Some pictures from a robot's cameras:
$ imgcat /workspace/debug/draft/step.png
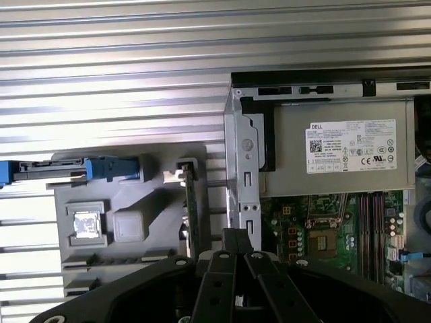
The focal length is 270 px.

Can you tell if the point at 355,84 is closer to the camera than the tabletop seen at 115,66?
Yes.

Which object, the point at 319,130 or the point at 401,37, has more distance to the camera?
The point at 401,37.

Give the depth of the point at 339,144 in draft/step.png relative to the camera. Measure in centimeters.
Around 22.3 centimeters.

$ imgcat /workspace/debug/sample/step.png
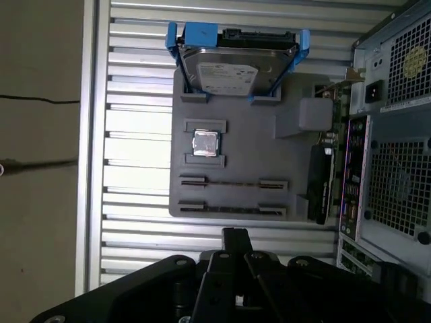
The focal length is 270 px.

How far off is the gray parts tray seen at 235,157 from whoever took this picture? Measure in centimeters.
Around 36.9 centimeters.

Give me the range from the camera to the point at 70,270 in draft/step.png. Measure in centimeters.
Around 35.5 centimeters.

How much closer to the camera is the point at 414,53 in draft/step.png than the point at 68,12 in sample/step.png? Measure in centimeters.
77.8 centimeters.

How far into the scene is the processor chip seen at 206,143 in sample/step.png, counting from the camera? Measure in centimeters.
Around 35.7 centimeters.

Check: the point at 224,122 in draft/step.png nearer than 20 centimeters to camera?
No.

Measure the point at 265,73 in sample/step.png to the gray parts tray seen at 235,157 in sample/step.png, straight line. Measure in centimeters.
Around 13.4 centimeters.

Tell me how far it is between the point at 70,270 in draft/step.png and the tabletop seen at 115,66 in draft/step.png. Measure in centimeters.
Around 28.6 centimeters.

